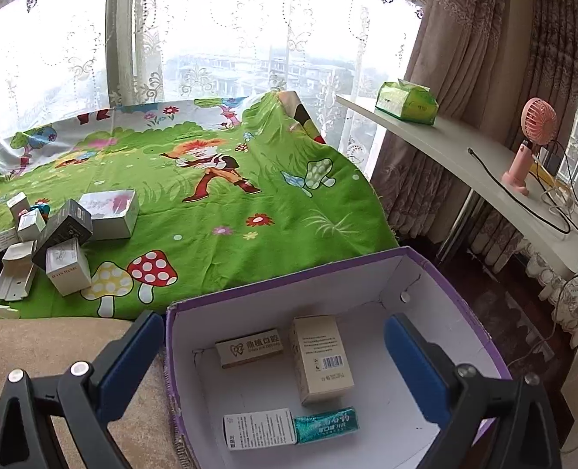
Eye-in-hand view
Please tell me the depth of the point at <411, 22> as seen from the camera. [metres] roughly 0.628 m
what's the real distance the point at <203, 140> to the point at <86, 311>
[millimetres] roughly 457 mm
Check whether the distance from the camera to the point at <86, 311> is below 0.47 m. yep
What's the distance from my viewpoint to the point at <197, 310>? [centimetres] roughly 24.1 cm
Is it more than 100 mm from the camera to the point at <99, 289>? yep
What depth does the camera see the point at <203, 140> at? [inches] roughly 21.9 in
